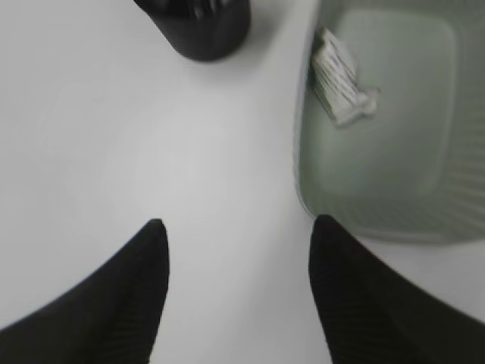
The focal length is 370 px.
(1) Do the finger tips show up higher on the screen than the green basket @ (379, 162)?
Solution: no
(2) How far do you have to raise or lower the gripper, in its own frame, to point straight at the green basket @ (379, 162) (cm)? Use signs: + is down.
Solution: +5.3
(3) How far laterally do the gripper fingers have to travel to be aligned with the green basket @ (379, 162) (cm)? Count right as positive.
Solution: +12.1
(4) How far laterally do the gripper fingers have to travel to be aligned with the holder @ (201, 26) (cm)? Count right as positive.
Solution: -2.3
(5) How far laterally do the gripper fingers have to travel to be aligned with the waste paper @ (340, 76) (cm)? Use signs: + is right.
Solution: +7.8
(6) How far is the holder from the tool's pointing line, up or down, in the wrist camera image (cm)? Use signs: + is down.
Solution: -5.6
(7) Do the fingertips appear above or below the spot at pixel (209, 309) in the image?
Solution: above
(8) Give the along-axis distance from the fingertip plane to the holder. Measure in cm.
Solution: 17.1
